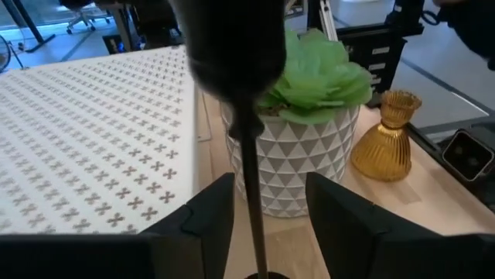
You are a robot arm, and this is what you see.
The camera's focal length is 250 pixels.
whats the distance to the thin stem near (251,194) from the gripper fingers
Answer:
roughly 18 millimetres
